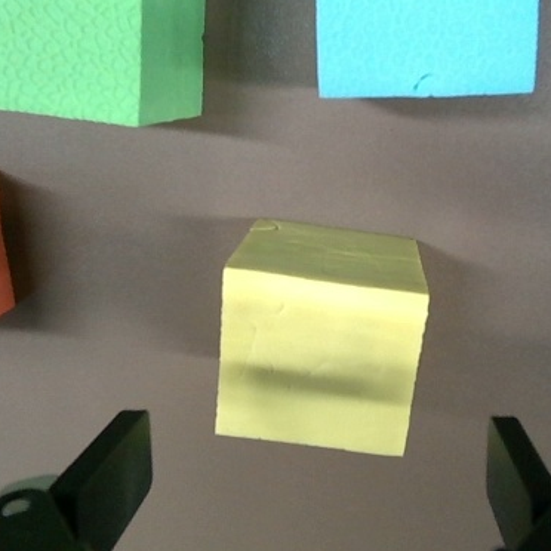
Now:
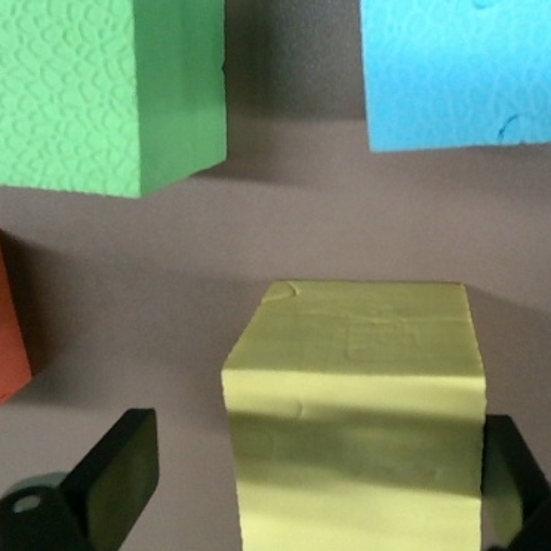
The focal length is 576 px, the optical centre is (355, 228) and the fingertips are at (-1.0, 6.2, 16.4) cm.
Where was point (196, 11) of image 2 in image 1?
out of view
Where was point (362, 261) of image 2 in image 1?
[312, 207]
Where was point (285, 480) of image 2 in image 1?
[260, 366]
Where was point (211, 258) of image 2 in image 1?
[184, 200]
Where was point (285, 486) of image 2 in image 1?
[259, 370]
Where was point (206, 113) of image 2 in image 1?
[188, 71]
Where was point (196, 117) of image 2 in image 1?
[180, 73]
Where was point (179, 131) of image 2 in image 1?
[168, 81]
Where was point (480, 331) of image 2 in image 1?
[426, 269]
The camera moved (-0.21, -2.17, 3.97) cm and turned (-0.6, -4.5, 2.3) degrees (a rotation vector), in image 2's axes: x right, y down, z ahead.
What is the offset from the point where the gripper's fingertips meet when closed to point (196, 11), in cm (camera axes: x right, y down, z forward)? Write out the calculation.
In image 1: out of view, so can't triangulate
Depth ≈ 15.1 cm
Right of the camera = (x - centre x) * depth / focal length = (196 - 355) * 15.1 / 576 = -4.2 cm
Down from the camera = (y - centre y) * depth / focal length = (11 - 228) * 15.1 / 576 = -5.7 cm
From the fingertips = (right, down, depth) - fingertips = (-4.2, -5.7, 15.1) - (-1.0, 6.2, 16.4) = (-3.2, -11.9, -1.3) cm
Between the fingers? no
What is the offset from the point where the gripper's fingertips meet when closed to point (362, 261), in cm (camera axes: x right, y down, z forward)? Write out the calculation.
In image 1: (312, 207)
Lens distortion: small
Without the rotation = (312, 207) rotated by (0.6, 4.5, -2.3) degrees = (356, 202)
Parallax in y = 202 - 261 = -59 px
Pixels from centre = 202 - 228 = -26 px
Depth = (focal length * move down - pixels from centre * move ahead) / parallax = (576 * (-2.17) - (-26) * 3.97) / (-59) = (-1249.92 - (-103.22)) / (-59) = -1146.7 / (-59) = 19.4 cm
Right of the camera = (x - centre x) * depth / focal length = (362 - 355) * 19.4 / 576 = 0.2 cm
Down from the camera = (y - centre y) * depth / focal length = (261 - 228) * 19.4 / 576 = 1.1 cm
From the fingertips = (right, down, depth) - fingertips = (0.2, 1.1, 19.4) - (-1.0, 6.2, 16.4) = (1.2, -5.1, 3.0) cm
Between the fingers? no
